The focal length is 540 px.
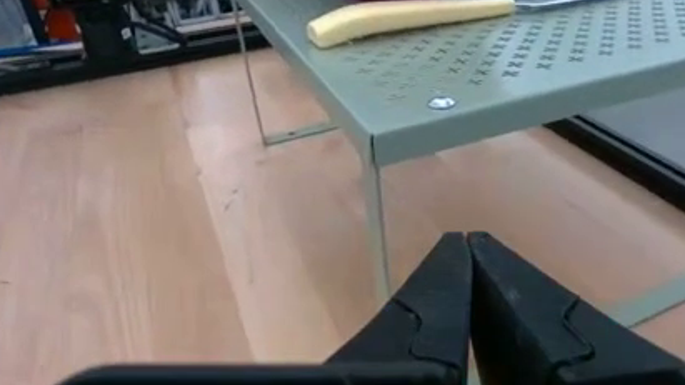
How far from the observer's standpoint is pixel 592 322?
6.5 cm

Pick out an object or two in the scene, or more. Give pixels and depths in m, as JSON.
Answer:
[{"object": "yellow-handled knife", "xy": [409, 17], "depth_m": 0.248}]

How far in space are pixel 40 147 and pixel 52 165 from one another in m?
0.050

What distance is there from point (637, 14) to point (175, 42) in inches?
23.62

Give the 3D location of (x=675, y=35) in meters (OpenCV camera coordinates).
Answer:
(0.149, -0.070, 0.220)

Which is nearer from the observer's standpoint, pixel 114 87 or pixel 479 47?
pixel 479 47

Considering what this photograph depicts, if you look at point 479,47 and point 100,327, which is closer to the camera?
point 479,47

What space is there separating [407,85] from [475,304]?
12.7cm

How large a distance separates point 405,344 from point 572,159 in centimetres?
41.2

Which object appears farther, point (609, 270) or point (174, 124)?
point (174, 124)

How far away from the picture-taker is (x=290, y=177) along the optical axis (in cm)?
44.9

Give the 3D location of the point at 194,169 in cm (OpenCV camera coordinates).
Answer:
(-12.4, -2.1, 47.9)

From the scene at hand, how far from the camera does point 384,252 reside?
7.70 inches

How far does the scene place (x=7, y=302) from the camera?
0.360 metres

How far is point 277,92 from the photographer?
608 millimetres

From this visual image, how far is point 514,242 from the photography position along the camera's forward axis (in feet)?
1.144

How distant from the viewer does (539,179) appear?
1.337 feet

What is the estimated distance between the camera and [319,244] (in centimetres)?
37.4
